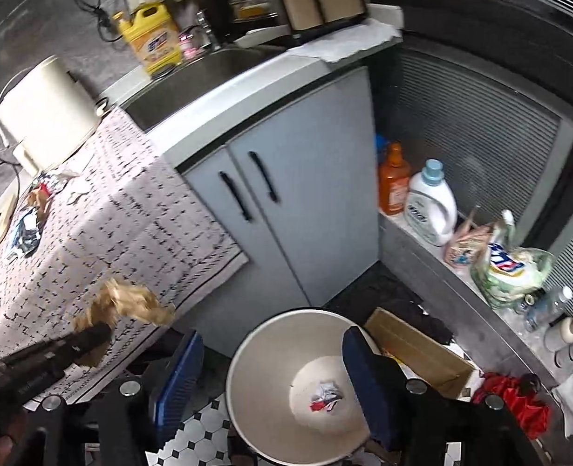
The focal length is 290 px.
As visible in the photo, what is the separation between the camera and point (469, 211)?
0.674 metres

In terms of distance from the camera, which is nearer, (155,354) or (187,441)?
(155,354)

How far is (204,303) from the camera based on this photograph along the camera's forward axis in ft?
2.091

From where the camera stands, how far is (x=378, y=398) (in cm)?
7.3

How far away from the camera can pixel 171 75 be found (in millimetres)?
651

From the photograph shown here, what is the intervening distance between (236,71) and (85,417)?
768 millimetres

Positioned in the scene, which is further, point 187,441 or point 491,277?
point 187,441

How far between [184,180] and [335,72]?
33.5 centimetres

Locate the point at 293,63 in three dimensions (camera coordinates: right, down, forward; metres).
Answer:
(0.016, -0.293, 0.433)

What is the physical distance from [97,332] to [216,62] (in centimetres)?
72.3

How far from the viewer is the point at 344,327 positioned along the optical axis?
0.416 metres

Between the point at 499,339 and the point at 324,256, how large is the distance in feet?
1.999

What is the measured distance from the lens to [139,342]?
0.521 meters

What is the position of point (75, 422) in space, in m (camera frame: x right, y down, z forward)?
(-0.061, 0.053, 0.052)

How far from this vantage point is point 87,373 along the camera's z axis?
457 millimetres

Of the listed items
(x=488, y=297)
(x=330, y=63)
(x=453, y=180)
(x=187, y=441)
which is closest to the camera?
(x=330, y=63)

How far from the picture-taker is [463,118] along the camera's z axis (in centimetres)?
52.5

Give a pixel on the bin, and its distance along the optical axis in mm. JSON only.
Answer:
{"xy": [271, 366], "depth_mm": 499}
